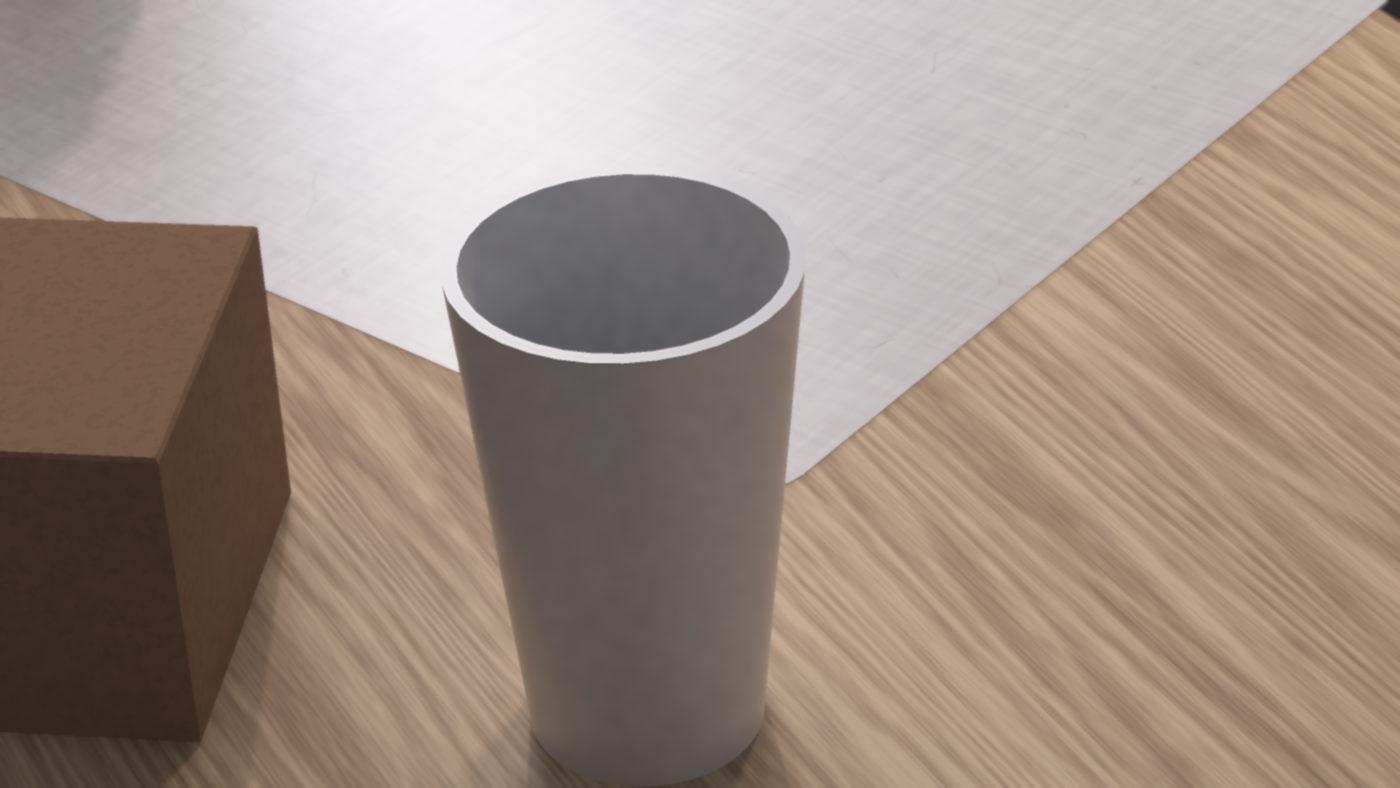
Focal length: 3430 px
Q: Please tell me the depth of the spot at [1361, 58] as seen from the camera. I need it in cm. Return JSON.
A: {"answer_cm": 91.1}
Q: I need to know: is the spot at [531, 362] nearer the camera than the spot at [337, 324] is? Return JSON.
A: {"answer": true}
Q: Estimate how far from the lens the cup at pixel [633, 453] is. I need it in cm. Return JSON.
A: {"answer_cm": 62.4}
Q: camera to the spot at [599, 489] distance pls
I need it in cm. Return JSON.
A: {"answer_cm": 63.0}
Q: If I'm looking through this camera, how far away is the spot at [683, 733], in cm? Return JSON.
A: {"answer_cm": 67.3}
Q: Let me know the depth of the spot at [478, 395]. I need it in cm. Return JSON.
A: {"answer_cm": 63.4}
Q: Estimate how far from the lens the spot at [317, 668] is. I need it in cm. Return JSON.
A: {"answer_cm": 71.5}
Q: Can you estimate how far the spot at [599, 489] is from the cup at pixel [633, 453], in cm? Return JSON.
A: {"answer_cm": 1.1}
